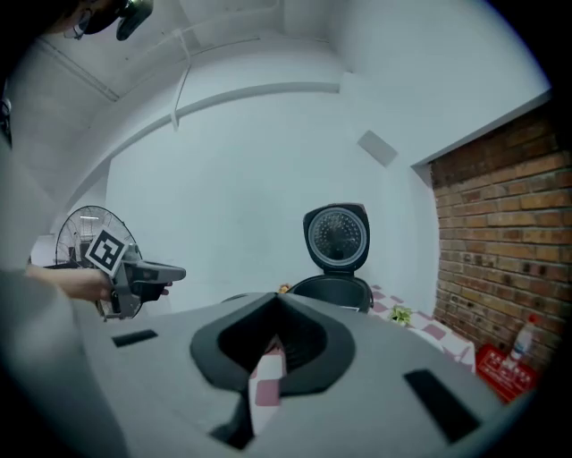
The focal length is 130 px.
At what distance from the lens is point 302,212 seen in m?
0.699

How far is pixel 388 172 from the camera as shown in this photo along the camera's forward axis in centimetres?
66.5

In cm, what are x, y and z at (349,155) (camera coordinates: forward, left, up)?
(69.4, -41.2, 44.0)

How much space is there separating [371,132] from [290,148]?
46.1 cm

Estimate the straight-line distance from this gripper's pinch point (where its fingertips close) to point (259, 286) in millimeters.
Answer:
658

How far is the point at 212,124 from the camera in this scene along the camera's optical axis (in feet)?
2.342

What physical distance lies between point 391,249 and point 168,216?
4.619ft

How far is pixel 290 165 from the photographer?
703mm

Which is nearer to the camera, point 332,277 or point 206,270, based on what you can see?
point 332,277

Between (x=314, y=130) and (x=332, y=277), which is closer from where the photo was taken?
(x=332, y=277)

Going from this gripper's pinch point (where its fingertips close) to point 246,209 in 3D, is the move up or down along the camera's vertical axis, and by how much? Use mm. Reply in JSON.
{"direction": "up", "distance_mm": 157}

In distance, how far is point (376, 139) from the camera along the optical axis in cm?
56.2

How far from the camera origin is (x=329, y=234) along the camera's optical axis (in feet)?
1.735

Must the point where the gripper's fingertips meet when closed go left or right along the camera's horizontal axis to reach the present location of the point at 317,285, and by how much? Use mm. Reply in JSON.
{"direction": "right", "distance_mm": 156}

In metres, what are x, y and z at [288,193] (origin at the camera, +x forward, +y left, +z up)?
(0.702, -0.040, 0.189)

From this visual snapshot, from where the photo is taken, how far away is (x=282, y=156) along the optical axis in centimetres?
70.4

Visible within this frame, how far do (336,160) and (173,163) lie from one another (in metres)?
1.046

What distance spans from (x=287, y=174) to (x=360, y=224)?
455 mm

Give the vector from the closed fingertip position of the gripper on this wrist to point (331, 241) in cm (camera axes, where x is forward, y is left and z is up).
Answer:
(42.1, -21.2, 0.5)

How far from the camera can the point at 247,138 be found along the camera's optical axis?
2.325 ft

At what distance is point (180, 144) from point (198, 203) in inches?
19.09

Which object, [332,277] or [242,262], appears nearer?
[332,277]

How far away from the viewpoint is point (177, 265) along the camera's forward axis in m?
0.716

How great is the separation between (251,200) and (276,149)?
0.328m

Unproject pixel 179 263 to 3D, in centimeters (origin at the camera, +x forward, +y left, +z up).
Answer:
(71.6, 63.3, -21.4)
